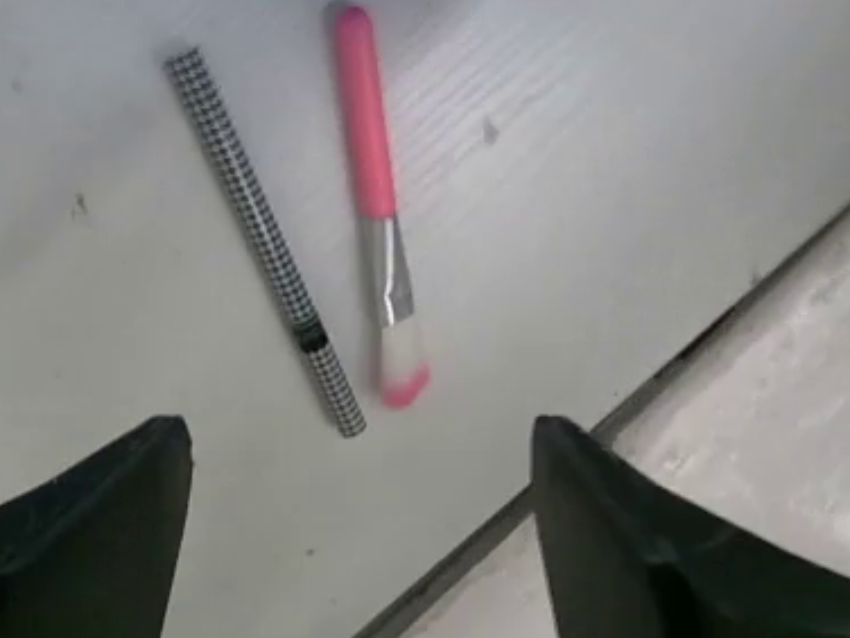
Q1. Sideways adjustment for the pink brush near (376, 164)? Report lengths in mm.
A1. 3mm to the right

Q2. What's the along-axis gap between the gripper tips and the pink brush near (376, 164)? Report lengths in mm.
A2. approx. 115mm

